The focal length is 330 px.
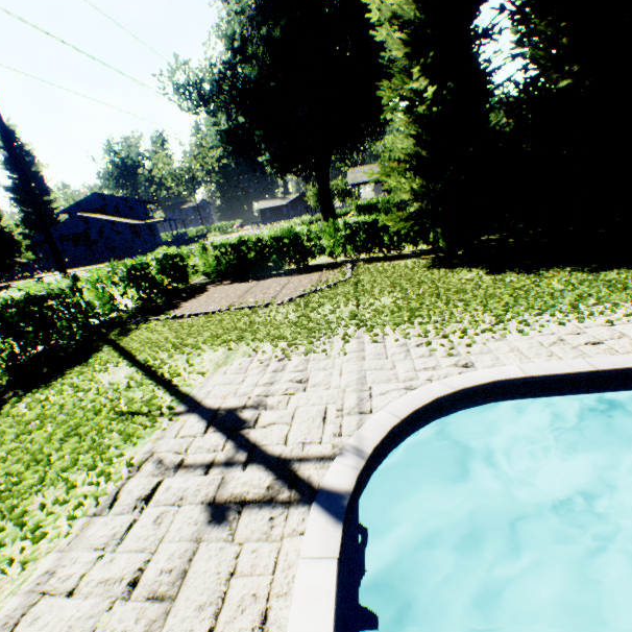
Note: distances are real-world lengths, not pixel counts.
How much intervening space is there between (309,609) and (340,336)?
4.77m

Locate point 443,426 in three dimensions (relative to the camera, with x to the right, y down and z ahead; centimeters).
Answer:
(173, 149, 445)

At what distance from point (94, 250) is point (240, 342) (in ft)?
163

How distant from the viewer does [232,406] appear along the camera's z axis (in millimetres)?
4933

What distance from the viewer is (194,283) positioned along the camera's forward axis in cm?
1655

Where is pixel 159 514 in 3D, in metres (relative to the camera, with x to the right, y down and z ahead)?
(-1.53, 1.94, 3.25)

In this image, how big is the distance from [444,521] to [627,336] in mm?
3887

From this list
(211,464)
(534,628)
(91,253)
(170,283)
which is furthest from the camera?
(91,253)

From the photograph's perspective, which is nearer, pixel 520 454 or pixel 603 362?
pixel 603 362

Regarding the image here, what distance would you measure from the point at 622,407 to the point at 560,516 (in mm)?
2041

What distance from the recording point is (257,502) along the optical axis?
10.4ft

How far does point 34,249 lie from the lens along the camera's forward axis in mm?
61572

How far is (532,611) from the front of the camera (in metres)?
4.29

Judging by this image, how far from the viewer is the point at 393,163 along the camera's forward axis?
40.4 feet

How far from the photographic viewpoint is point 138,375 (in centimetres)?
665

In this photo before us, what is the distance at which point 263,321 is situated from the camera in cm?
840

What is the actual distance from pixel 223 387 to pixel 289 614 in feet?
12.1

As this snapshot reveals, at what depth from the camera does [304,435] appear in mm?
4003

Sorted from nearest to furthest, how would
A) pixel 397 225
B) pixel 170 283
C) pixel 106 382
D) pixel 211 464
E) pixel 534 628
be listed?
pixel 211 464, pixel 534 628, pixel 106 382, pixel 397 225, pixel 170 283

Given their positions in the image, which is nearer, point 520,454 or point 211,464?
point 211,464

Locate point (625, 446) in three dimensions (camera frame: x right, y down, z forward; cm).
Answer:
(431, 183, 453)

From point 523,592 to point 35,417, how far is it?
7.95m

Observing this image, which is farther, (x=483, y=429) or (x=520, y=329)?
(x=520, y=329)
